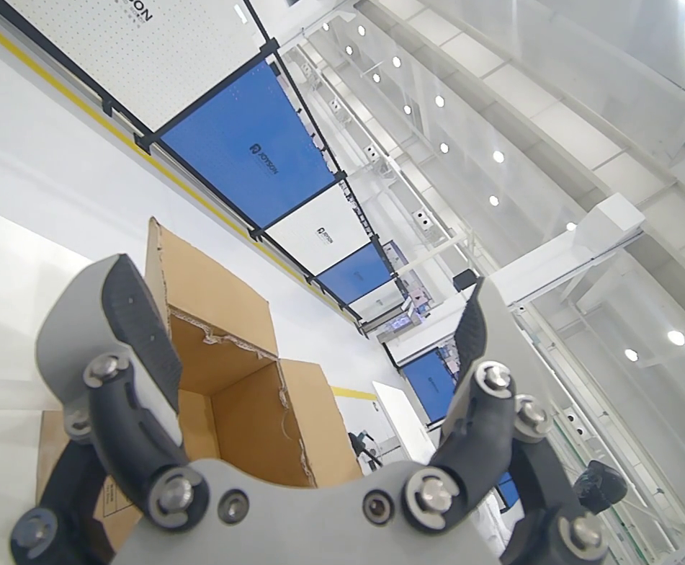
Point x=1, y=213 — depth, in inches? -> 39.6 inches.
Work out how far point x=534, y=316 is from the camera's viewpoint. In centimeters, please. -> 902.4 centimeters.
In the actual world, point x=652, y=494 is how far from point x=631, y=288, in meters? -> 4.568 meters.
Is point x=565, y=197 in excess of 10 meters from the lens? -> Nope.
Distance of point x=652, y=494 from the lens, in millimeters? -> 7563 millimeters.
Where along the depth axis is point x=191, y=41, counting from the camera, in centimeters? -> 184.6 centimeters.
